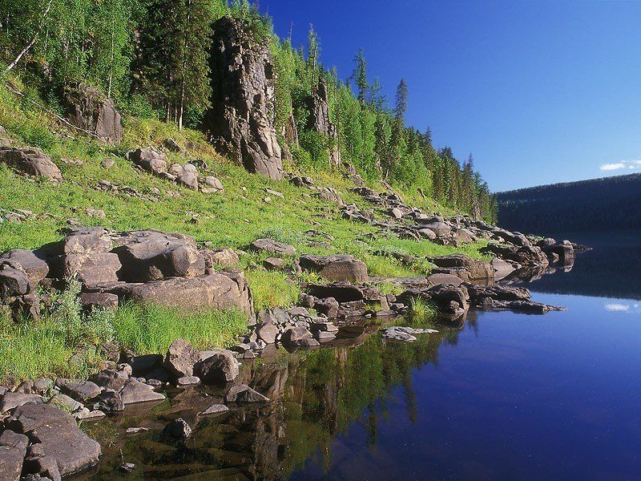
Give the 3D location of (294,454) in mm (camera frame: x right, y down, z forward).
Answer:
(-368, 3038, 5903)

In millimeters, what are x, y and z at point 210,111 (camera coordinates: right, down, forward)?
(-11291, -13214, 42801)

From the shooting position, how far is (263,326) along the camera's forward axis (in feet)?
37.2

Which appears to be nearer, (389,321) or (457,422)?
(457,422)

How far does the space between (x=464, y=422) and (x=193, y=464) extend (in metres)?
4.35

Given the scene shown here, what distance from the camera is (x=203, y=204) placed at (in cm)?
2583

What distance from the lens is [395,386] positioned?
333 inches

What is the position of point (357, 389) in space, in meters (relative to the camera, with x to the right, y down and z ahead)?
(0.75, 2.97, 8.27)

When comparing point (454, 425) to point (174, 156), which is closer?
point (454, 425)

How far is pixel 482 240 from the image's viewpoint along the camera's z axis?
138ft

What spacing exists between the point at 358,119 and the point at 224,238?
6434 cm

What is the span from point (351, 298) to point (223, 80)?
1382 inches

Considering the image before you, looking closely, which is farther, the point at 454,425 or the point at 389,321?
the point at 389,321

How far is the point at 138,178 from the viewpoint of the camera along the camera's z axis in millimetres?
25526

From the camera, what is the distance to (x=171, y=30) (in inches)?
1536

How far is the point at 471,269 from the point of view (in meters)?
24.6

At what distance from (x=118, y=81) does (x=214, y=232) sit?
78.5 feet

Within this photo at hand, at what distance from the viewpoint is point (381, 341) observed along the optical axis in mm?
11756

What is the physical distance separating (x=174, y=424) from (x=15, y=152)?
19482 mm

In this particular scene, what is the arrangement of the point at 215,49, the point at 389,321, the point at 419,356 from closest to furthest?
the point at 419,356 → the point at 389,321 → the point at 215,49

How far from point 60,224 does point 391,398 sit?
1376 cm

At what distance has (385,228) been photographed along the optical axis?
33.6 metres

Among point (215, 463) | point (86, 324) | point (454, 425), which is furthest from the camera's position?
point (86, 324)
